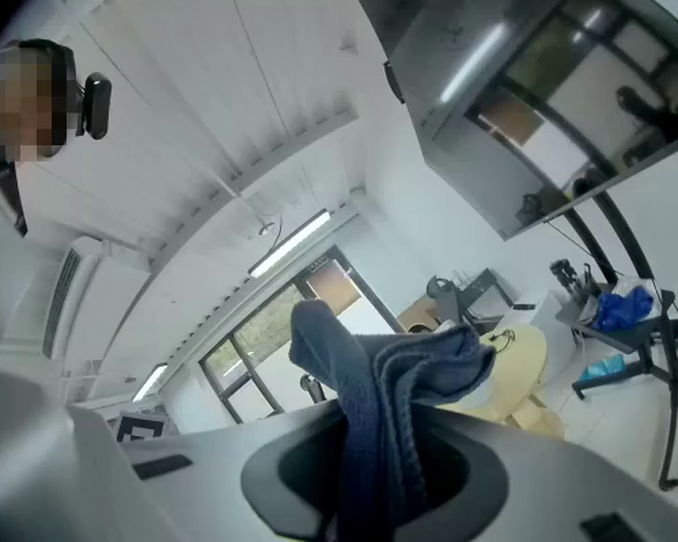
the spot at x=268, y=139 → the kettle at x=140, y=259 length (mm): no kettle in view
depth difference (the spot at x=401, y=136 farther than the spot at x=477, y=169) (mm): 822
